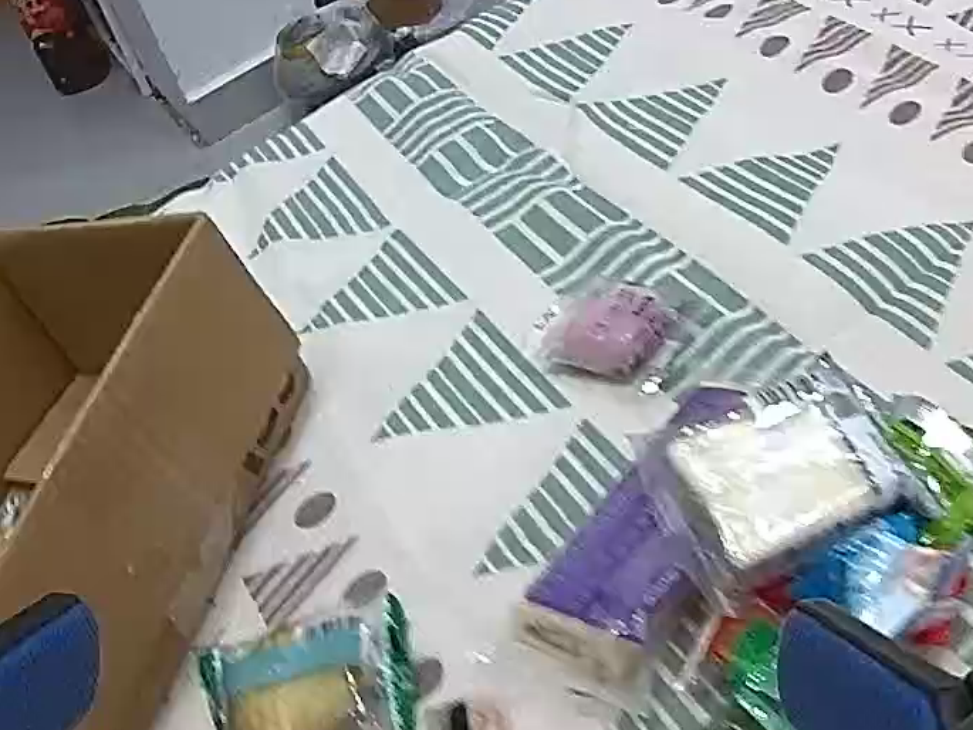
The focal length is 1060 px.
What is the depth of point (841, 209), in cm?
43.9
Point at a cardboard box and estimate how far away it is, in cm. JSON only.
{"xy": [148, 327], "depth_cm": 37.0}
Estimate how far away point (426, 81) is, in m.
0.61
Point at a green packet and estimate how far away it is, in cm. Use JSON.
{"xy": [299, 692], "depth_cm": 33.9}
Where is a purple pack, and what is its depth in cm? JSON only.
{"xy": [614, 595], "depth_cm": 31.7}
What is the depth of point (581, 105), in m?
0.55
